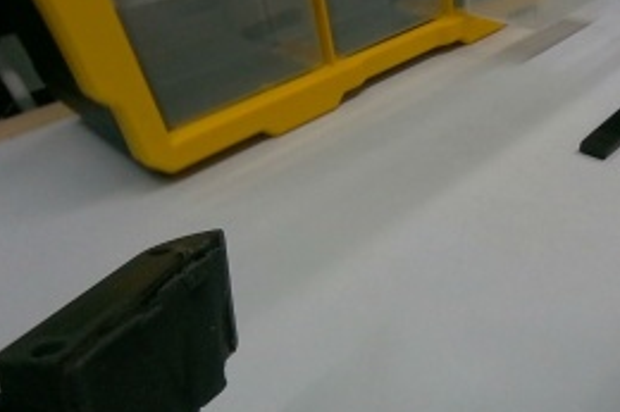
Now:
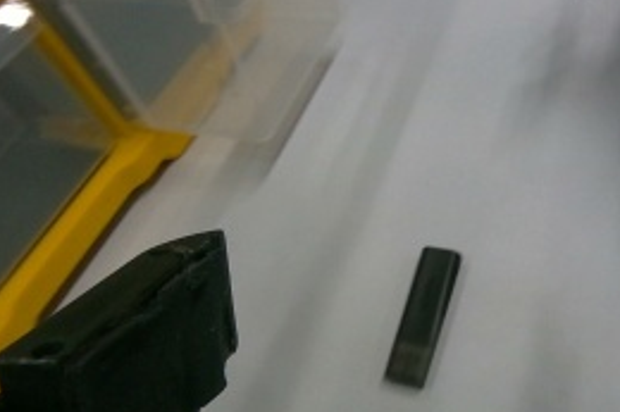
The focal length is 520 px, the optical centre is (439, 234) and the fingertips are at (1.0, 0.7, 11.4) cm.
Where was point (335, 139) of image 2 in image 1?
[577, 56]
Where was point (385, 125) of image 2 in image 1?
[616, 57]
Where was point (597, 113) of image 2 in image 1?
out of view
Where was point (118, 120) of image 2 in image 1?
[449, 2]
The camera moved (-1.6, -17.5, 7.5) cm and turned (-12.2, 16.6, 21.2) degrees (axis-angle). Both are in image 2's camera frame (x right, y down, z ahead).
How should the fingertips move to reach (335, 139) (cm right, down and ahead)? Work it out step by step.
Same point in image 1: (577, 56)
Lens distortion: small
With the camera's turn undone = (577, 56) rotated by (12.2, -16.6, -21.2) degrees = (331, -88)
Disparity in y = -88 − 139 = -227 px
Pixels from centre = -88 − 234 = -322 px
Depth = (focal length × move down − pixels from centre × move ahead) ÷ disparity = (520 × (-17.5) − (-322) × 7.5) ÷ (-227) = (-9100 − (-2415)) ÷ (-227) = -6685 ÷ (-227) = 29.4 cm
Right of the camera = (x − centre x) × depth ÷ focal length = (335 − 439) × 29.4 ÷ 520 = -5.9 cm
Down from the camera = (y − centre y) × depth ÷ focal length = (139 − 234) × 29.4 ÷ 520 = -5.4 cm
Offset = (right, down, depth) − fingertips = (-5.9, -5.4, 29.4) − (1.0, 0.7, 11.4) = (-6.9, -6.1, 18.0) cm
Would closing now pinch that exact spot? no
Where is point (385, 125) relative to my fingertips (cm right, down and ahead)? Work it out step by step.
Same point in image 1: (616, 57)
Lens distortion: small
With the camera's turn undone = (616, 57) rotated by (12.2, -16.6, -21.2) degrees = (371, -97)
Disparity in y = -97 − 125 = -222 px
Pixels from centre = -97 − 234 = -331 px
Depth = (focal length × move down − pixels from centre × move ahead) ÷ disparity = (520 × (-17.5) − (-331) × 7.5) ÷ (-222) = (-9100 − (-2482.5)) ÷ (-222) = -6617.5 ÷ (-222) = 29.8 cm
Right of the camera = (x − centre x) × depth ÷ focal length = (385 − 439) × 29.8 ÷ 520 = -3.1 cm
Down from the camera = (y − centre y) × depth ÷ focal length = (125 − 234) × 29.8 ÷ 520 = -6.2 cm
Offset = (right, down, depth) − fingertips = (-3.1, -6.2, 29.8) − (1.0, 0.7, 11.4) = (-4.1, -6.9, 18.4) cm
Would closing now pinch that exact spot? no
